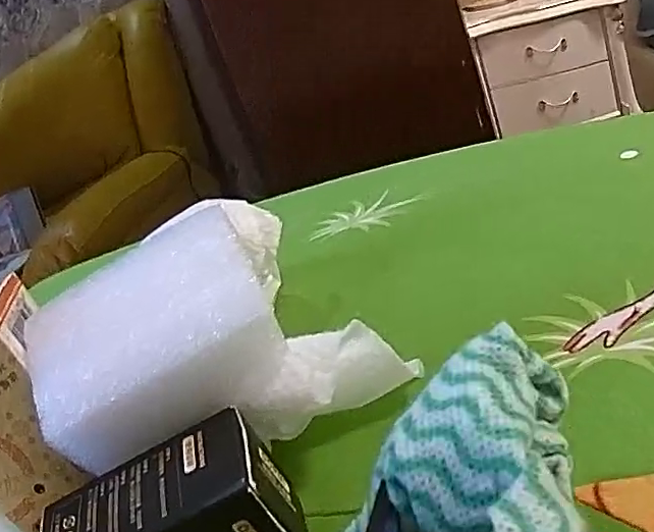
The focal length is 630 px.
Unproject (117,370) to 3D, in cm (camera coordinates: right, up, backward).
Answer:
(-6.4, -2.9, -18.1)

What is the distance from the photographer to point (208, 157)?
1784mm

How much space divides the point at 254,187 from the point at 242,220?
1.57 meters

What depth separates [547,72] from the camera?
1465 mm

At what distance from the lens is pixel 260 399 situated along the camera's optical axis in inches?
7.73

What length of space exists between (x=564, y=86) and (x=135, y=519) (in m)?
1.55

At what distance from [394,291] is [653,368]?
13.5 centimetres

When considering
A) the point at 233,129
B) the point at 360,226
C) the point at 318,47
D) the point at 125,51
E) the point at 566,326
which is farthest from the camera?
the point at 233,129

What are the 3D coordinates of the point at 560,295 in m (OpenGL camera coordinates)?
(0.093, -0.011, -0.240)

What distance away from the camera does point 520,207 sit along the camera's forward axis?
0.32 m

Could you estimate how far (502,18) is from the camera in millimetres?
1429

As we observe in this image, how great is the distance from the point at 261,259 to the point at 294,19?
466 mm

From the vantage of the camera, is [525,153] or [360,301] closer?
[360,301]

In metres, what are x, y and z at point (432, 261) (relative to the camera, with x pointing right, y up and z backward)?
(0.051, 0.002, -0.306)

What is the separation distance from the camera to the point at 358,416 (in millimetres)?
228

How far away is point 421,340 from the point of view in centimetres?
25.3

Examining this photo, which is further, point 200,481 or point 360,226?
point 360,226

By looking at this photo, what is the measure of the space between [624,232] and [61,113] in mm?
1567

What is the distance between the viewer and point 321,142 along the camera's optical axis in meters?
0.75

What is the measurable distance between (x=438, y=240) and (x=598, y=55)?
1.37 metres

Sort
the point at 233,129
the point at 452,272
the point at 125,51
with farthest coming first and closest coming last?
1. the point at 233,129
2. the point at 125,51
3. the point at 452,272

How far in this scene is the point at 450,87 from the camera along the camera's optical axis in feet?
2.31
